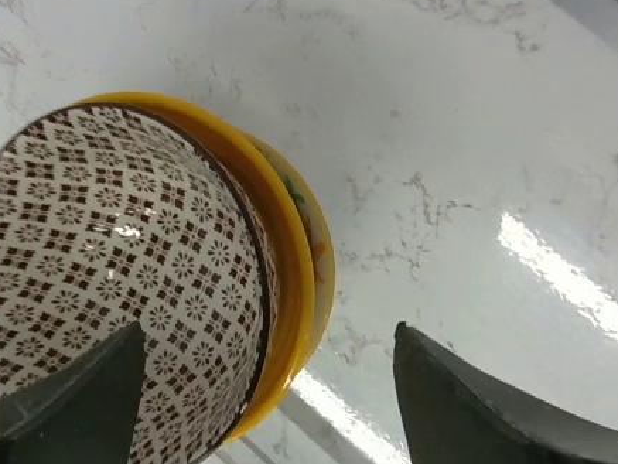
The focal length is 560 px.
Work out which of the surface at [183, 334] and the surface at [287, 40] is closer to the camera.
the surface at [183, 334]
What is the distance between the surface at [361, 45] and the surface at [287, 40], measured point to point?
around 3.4 cm
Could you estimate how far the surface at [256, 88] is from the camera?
around 26.3 cm
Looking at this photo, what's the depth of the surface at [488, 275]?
around 24.7 cm
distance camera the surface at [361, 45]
around 25.0 cm
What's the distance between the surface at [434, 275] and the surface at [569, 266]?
around 5.5 cm
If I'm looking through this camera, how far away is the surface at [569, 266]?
around 23.9 cm
